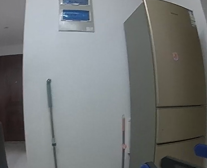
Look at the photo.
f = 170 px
The range from the camera to the spot at pixel column 44, row 127 is 1.37 m.
For the spot at pixel column 120, row 4 versus the spot at pixel column 7, row 115, closer to the camera is the spot at pixel column 120, row 4.
The depth of the spot at pixel column 38, row 163 is 1.31 m.
Seen from the camera, the spot at pixel column 200, row 91 lies at a depth of 1.23 m.
The depth at the spot at pixel column 34, row 44 is 1.42 m.
In this image, the depth of the spot at pixel column 80, row 48 is roughly 1.53 m.
Measured in 3D, the distance from the spot at pixel column 38, row 163 to the spot at pixel column 44, row 127 is 0.34 m.
The vector from the spot at pixel column 7, row 115 to the spot at pixel column 34, row 44 has a length of 2.92 m.
